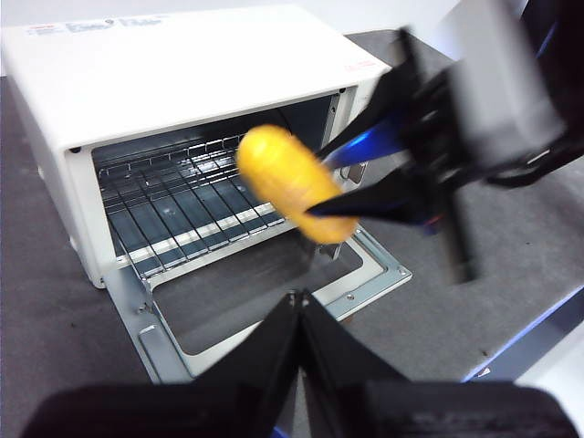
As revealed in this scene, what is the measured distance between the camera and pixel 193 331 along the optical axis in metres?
0.43

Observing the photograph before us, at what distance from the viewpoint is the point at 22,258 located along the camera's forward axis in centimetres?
45.3

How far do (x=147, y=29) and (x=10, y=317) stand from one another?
1.048 feet

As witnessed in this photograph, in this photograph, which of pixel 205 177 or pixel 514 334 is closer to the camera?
pixel 514 334

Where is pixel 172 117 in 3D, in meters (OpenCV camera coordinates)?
(-0.102, -0.082, 0.333)

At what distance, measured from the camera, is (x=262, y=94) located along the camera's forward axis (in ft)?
1.24

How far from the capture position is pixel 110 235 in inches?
15.33

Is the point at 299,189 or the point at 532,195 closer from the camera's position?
the point at 299,189

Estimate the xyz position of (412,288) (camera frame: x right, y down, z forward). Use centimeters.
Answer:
(14.0, 8.5, 50.9)

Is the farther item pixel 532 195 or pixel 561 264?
pixel 532 195

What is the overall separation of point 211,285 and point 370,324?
7.29 inches

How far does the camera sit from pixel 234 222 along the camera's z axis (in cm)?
48.5

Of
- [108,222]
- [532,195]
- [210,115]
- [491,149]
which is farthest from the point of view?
[532,195]

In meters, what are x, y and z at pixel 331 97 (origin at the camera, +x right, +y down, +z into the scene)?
(0.036, -0.133, 0.450)

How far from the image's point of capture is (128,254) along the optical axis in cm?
41.2

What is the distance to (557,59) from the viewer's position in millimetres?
212

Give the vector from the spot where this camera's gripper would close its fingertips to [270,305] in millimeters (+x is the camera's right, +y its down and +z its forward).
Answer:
(-33, 66, 339)

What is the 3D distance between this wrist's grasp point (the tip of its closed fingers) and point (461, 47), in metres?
0.16

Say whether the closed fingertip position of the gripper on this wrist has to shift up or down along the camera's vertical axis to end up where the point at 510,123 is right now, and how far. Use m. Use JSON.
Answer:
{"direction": "up", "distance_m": 0.077}

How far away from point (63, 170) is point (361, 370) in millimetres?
302

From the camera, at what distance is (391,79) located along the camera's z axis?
0.29 meters

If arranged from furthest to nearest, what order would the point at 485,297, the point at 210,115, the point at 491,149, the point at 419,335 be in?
the point at 485,297, the point at 419,335, the point at 210,115, the point at 491,149

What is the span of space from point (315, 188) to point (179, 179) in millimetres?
297

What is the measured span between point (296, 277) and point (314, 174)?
219mm

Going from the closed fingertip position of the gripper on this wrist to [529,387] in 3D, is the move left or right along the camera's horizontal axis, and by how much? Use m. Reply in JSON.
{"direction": "right", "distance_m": 0.030}

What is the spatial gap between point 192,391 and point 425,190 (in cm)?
22.6

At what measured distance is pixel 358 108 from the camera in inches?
18.20
